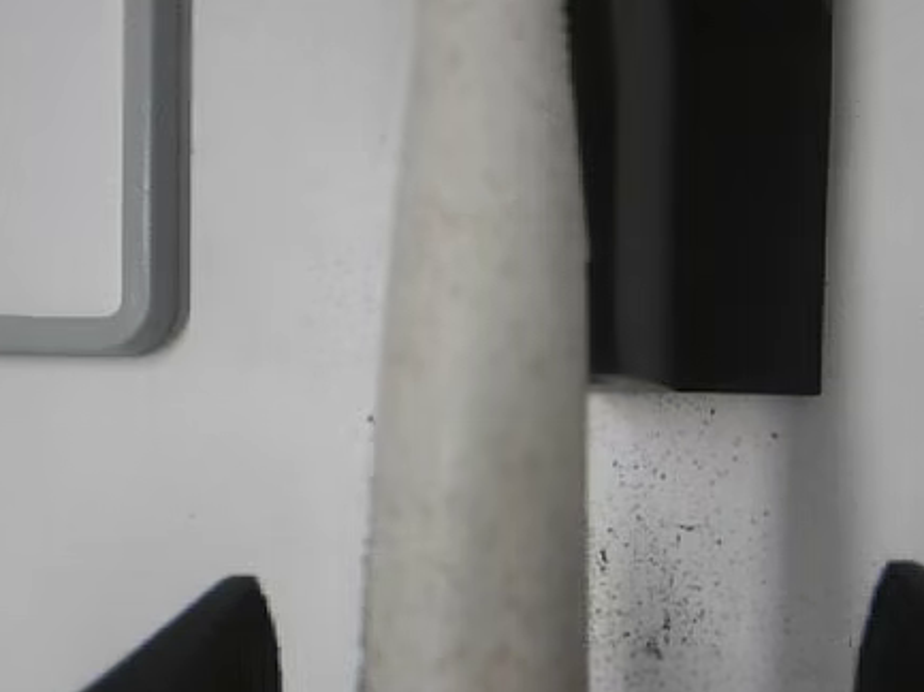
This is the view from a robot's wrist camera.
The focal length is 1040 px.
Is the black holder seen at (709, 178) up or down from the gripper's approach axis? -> up
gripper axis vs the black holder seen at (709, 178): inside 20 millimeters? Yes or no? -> no
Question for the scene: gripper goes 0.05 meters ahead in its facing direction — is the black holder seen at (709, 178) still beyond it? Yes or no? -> yes
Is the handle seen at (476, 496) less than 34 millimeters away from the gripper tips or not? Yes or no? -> no
